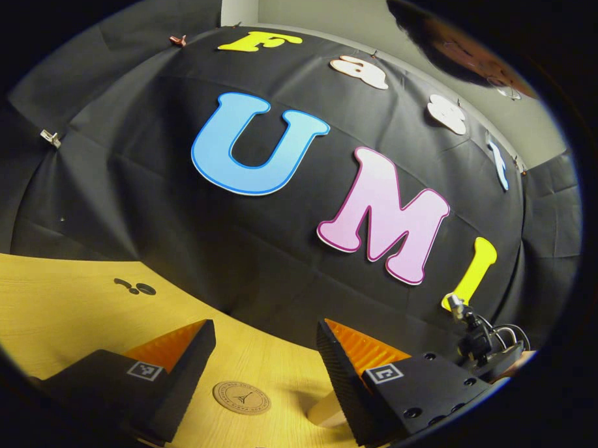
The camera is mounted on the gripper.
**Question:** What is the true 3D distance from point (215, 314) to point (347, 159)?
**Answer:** 0.587 m

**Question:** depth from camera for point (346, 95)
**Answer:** 0.552 m

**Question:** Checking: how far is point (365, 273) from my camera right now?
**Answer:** 0.514 m

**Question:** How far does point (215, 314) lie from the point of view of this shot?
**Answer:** 0.476 m

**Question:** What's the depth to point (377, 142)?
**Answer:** 0.548 m

